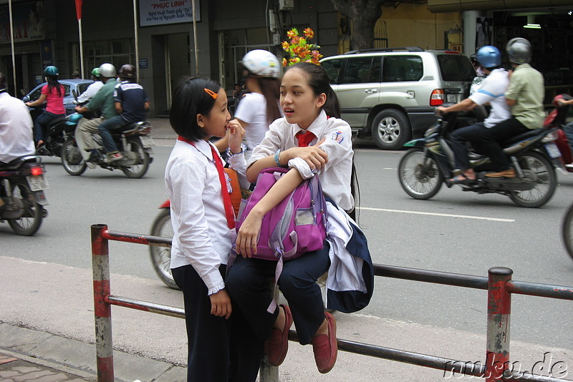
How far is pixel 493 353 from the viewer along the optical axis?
231 cm

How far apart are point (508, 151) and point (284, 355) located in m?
5.87

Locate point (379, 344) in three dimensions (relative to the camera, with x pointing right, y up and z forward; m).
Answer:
(0.54, -0.90, 4.05)

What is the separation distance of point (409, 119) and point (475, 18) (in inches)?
241

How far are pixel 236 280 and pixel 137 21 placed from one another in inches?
967

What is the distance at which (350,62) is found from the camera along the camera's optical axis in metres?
14.4

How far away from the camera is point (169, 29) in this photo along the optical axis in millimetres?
24609

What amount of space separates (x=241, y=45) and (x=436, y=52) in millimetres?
11112

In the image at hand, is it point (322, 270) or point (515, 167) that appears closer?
point (322, 270)

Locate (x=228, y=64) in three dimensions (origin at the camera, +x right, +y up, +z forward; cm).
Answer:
(-201, 440, 2403)

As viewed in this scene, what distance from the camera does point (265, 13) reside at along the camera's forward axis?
22156mm

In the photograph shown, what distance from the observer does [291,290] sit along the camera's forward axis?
241 cm

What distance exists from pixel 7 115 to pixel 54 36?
76.1ft

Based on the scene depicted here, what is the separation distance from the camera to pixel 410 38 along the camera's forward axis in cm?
2112

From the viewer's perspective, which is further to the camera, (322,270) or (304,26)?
(304,26)

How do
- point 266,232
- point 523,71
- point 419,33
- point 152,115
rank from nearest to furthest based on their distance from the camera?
point 266,232
point 523,71
point 419,33
point 152,115

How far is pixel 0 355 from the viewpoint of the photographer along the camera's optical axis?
13.2ft

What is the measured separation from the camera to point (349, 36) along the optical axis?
20.8 m

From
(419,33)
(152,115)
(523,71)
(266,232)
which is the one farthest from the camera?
(152,115)

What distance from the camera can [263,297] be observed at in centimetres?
254

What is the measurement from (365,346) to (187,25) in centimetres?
2281

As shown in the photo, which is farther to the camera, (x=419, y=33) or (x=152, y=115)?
(x=152, y=115)

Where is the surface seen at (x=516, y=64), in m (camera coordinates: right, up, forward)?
(2.66, 1.47, 8.00)
